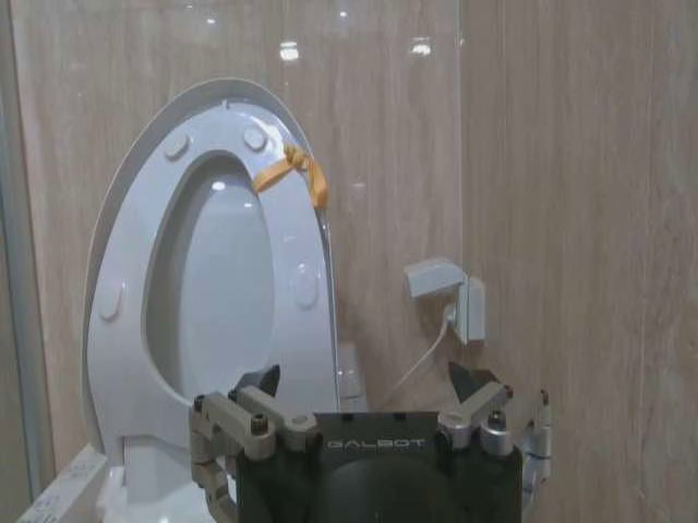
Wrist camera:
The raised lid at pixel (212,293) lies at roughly 21.9in from the camera.
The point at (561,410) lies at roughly 16.6in from the camera.
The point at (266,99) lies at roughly 22.0in from the camera.
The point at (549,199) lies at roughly 17.4in from the camera.
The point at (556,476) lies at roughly 17.0in from the camera.
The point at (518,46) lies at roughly 20.3in from the camera.
